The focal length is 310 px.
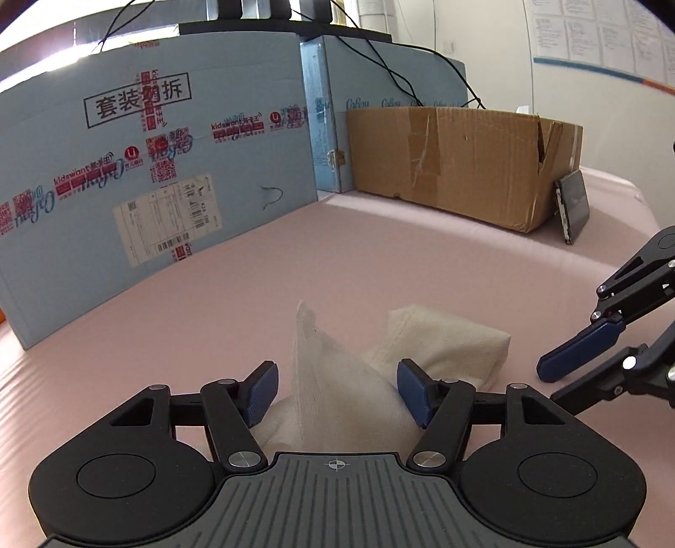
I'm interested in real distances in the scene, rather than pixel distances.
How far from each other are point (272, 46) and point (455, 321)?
418 millimetres

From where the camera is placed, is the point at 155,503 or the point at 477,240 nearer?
the point at 155,503

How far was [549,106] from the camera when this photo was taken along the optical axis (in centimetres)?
134.5

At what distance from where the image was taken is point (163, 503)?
0.042m

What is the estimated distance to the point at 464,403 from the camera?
3.23 inches

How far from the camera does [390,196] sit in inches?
18.31

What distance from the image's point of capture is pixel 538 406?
0.075m

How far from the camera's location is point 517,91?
1443mm

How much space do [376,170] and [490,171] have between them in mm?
195

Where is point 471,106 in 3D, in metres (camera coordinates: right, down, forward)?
(0.344, -0.479, 0.663)

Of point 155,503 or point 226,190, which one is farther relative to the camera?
point 226,190

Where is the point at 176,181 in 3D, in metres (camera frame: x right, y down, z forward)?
(-0.190, -0.129, 0.318)

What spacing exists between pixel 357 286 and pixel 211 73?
1.028 ft

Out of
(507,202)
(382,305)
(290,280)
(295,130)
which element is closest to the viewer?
(382,305)

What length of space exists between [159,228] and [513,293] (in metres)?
0.373

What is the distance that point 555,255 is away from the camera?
28.1cm

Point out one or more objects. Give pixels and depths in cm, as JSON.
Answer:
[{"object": "brown cardboard box", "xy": [463, 164], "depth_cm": 34.0}, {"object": "large blue printed carton", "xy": [160, 168], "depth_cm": 29.8}, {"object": "white fabric shopping bag", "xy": [447, 346], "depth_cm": 15.6}, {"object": "pink table", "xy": [379, 261], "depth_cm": 30.1}]

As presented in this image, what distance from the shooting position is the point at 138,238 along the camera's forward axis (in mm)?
305
